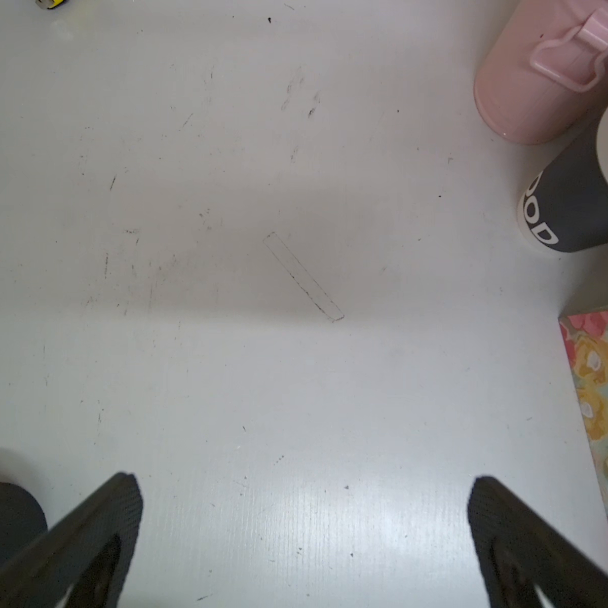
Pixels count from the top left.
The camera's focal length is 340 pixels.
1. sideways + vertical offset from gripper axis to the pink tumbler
Right 6.5 inches and up 5.0 inches.
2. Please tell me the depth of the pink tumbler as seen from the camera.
8.3 inches.
